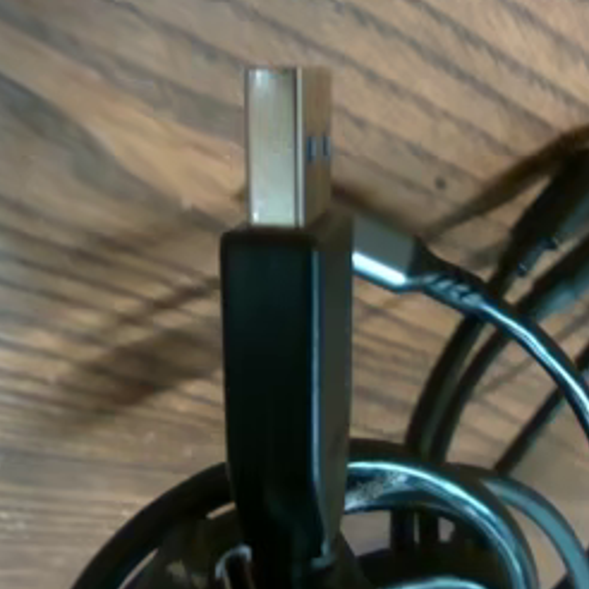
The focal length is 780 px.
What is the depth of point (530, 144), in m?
0.15
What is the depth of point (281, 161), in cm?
7.8
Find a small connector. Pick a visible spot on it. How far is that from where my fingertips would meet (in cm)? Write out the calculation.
Where the fingertips would meet: pixel (262, 557), depth ≈ 9.5 cm
Small connector: pixel (286, 89), depth ≈ 7.6 cm
Ahead = object depth - fingertip depth = 7.6 - 9.5 = -1.9 cm
Right of the fingertips ≈ 0.2 cm
Down from the fingertips ≈ -5.2 cm
Total distance = sqrt(ahead^2 + right^2 + down^2) = sqrt((-1.9)^2 + 0.2^2 + (-5.2)^2) = 5.5 cm
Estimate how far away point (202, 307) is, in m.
0.14
